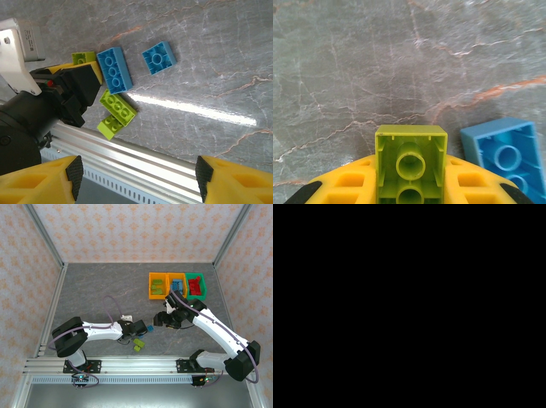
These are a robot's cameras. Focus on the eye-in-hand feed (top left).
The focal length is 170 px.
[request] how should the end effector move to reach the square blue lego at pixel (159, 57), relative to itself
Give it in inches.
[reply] right 1.0 inches; up 1.1 inches; forward 5.8 inches
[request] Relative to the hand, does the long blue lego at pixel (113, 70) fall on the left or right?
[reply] left
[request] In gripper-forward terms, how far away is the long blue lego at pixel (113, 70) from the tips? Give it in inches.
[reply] 6.9 inches
